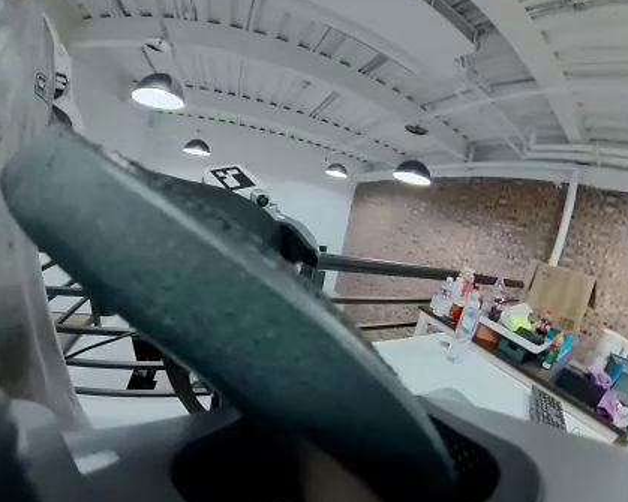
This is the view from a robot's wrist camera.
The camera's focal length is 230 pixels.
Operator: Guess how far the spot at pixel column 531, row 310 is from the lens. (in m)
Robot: 0.74 meters
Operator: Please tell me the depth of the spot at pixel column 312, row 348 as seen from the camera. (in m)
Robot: 0.06 meters
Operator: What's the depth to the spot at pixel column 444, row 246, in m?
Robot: 3.54 meters
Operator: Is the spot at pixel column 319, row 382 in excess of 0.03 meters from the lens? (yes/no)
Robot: yes
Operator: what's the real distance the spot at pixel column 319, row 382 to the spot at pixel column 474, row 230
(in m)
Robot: 3.90 meters
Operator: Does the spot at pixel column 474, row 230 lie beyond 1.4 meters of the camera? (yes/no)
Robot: yes
